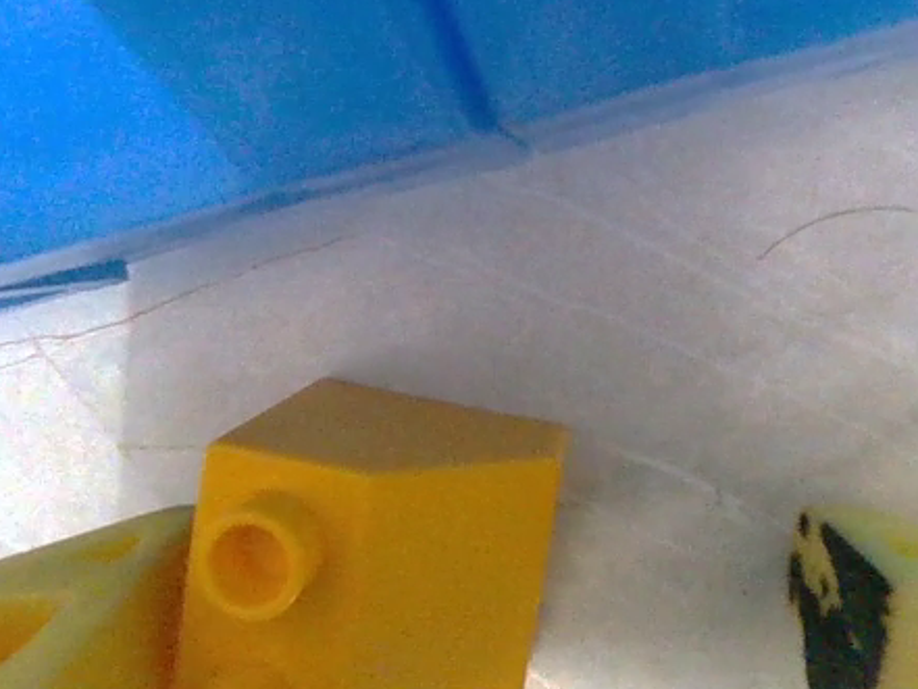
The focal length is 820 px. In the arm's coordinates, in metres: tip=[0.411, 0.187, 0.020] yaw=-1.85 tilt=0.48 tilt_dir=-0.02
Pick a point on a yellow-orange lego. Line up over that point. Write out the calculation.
Yellow-orange lego: at (361, 571)
Spot straight below the gripper: (509, 548)
Gap right in the image: about -0.010 m
Gap up in the image: about 0.006 m (measured in the arm's xy plane; from this camera angle, the point appears below the landing spot)
Image right, in the arm's axes = (cos(yaw), sin(yaw)) = (cos(-1.85), sin(-1.85)) = (-0.276, -0.961)
Image up, in the arm's axes = (-sin(yaw), cos(yaw)) = (0.961, -0.276)
Move = gap right * image right + gap up * image up = -0.010 * (-0.276, -0.961) + 0.006 * (0.961, -0.276) = (0.009, 0.008) m
New position = tip + move = (0.411, 0.187) + (0.009, 0.008) = (0.420, 0.195) m
Distance to move = sqrt(0.009^2 + 0.008^2) = 0.012 m
Lined up before moving (within 0.02 m)? 0.012 < 0.02, so yes
